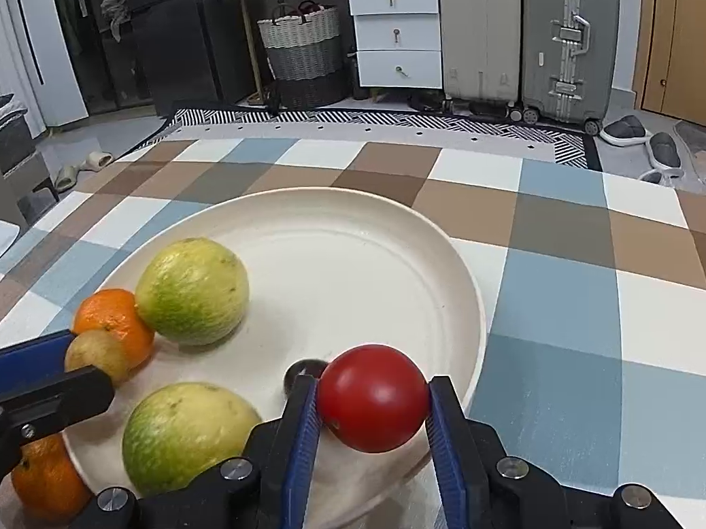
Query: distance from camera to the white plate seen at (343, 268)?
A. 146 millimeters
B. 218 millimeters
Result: B. 218 millimeters
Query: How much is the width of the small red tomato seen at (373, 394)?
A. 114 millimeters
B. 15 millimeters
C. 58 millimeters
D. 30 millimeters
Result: D. 30 millimeters
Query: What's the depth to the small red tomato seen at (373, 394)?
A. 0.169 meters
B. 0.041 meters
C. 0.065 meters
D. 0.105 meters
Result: D. 0.105 meters
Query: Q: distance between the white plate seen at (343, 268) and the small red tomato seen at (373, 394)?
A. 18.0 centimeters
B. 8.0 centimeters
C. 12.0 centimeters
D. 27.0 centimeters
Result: C. 12.0 centimeters
